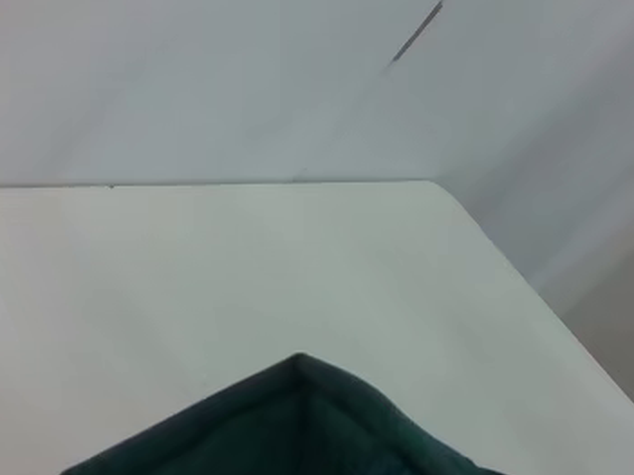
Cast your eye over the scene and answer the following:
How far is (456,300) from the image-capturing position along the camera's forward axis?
76.1 centimetres

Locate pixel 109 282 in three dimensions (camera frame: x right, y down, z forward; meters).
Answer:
(-0.100, 0.022, 0.527)

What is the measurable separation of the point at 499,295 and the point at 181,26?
39.0 centimetres

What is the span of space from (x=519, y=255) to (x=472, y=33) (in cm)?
58.8

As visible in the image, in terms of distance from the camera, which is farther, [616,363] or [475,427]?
[616,363]

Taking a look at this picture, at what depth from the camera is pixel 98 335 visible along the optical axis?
0.495 meters

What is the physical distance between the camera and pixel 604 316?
168.7 cm

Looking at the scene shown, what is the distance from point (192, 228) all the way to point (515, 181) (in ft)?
1.601

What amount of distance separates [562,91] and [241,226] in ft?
1.209

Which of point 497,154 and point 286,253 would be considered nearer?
point 286,253

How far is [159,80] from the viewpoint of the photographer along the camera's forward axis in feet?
1.749

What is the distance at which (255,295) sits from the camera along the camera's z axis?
60.4 cm

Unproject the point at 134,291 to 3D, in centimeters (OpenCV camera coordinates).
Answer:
(-8.9, 2.6, 53.5)

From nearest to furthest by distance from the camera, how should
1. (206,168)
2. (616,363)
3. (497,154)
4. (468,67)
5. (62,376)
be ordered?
(62,376) < (206,168) < (468,67) < (497,154) < (616,363)

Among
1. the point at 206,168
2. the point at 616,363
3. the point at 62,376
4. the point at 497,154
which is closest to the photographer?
the point at 62,376

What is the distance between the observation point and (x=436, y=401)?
0.649 meters

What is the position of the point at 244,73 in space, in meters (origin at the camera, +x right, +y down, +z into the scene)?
(-0.037, -0.085, 0.575)

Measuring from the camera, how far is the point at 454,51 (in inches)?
28.02

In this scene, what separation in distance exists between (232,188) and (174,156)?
0.242 feet

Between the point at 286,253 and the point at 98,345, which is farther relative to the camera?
the point at 286,253

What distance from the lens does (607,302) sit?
5.530ft

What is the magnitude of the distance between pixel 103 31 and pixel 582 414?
1.473ft

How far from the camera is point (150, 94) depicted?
0.539m
